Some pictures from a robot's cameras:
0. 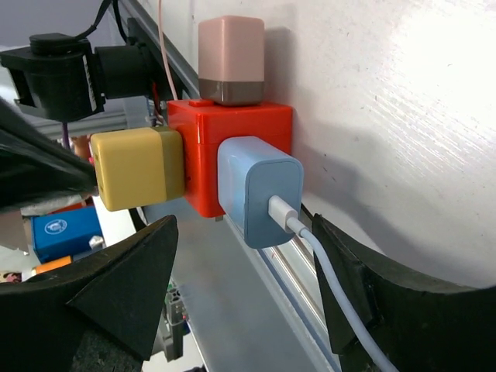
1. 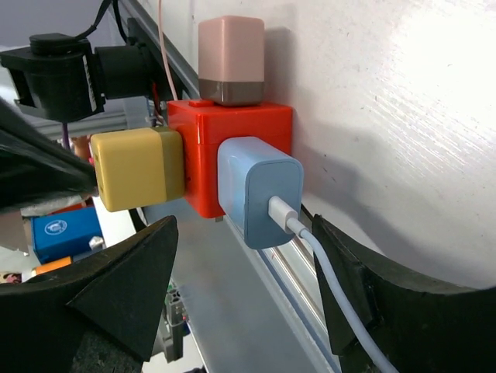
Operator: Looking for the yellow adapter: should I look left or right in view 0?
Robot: left
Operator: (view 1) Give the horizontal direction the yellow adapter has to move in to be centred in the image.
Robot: right
